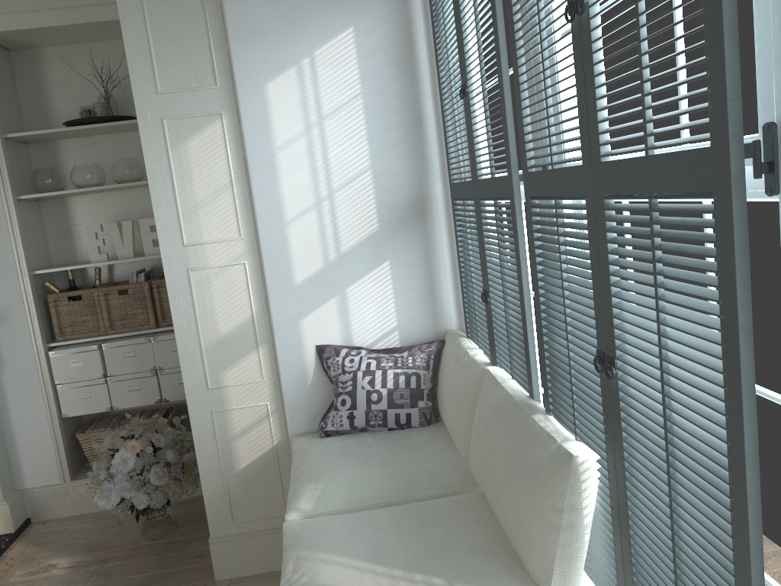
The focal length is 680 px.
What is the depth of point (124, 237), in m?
3.80
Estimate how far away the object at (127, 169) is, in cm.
379.2
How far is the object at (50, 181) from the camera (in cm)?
375.4
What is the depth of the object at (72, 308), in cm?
383.0
